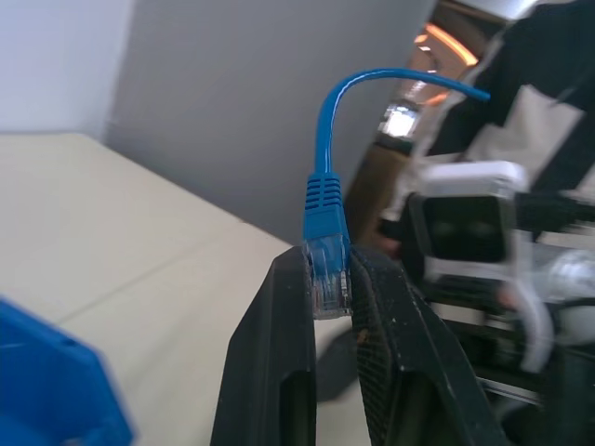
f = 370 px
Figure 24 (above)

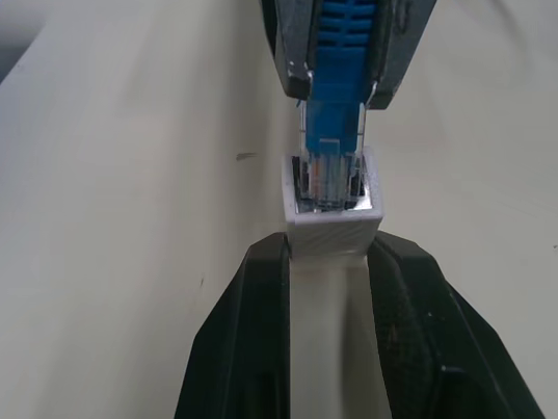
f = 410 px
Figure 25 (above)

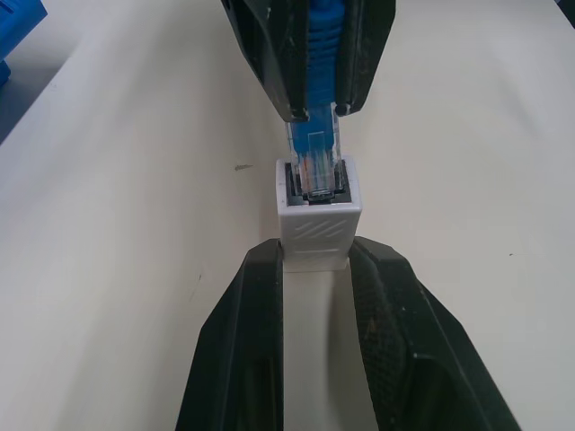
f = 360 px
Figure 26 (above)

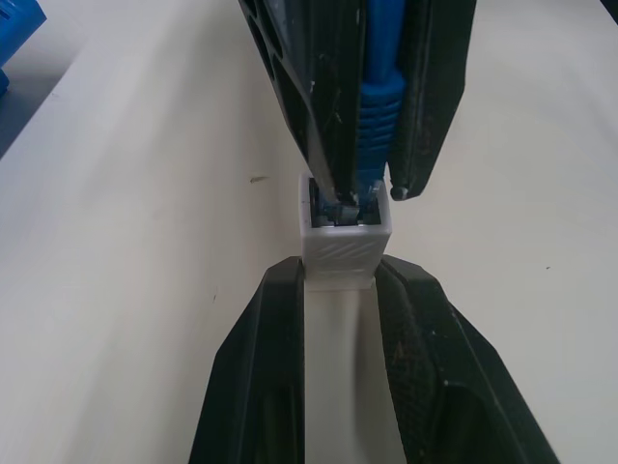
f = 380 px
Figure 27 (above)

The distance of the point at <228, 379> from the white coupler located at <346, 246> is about 38 mm.
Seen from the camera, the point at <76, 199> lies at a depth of 132 mm.
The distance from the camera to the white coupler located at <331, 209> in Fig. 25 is 85 mm.
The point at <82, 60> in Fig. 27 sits 181 mm from the camera.
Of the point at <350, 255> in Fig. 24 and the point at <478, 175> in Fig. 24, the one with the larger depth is the point at <478, 175> in Fig. 24.
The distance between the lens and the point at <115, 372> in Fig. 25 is 98 mm.
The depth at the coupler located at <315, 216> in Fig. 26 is 83 mm.
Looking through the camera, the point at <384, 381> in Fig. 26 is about 67 mm away.
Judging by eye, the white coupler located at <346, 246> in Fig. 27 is 85 mm from the camera.
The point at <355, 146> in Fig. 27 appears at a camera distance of 62 mm.
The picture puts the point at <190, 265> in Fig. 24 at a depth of 472 mm.
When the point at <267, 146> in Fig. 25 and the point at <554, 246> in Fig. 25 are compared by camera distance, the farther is the point at <267, 146> in Fig. 25.
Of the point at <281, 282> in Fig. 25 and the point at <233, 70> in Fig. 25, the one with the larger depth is the point at <233, 70> in Fig. 25.
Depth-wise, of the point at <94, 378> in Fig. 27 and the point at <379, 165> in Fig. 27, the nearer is the point at <379, 165> in Fig. 27.
